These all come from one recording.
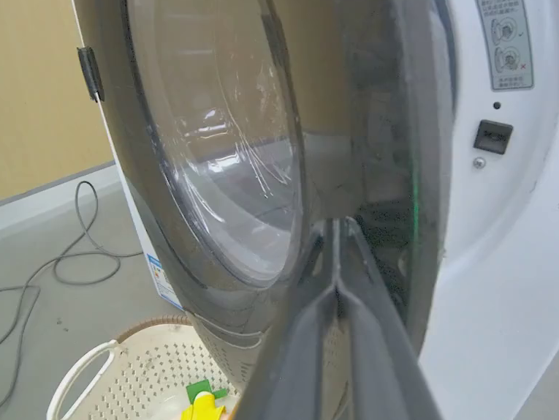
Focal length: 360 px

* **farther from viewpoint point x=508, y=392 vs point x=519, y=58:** point x=508, y=392
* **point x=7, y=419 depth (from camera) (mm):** 597
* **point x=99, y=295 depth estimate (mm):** 819
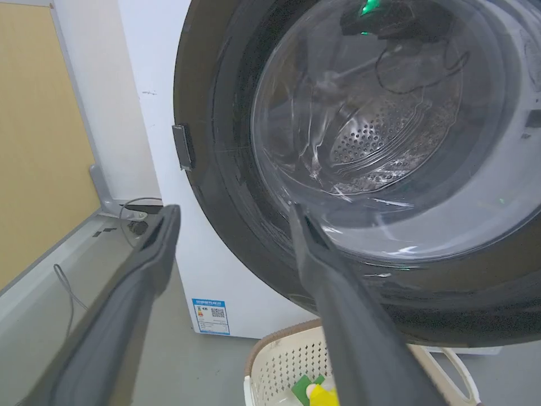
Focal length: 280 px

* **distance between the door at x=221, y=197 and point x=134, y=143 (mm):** 742
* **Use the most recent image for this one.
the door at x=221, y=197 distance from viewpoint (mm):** 397
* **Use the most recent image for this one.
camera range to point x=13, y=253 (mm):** 688
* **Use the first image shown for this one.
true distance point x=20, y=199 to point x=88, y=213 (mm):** 164
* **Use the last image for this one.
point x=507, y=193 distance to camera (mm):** 407
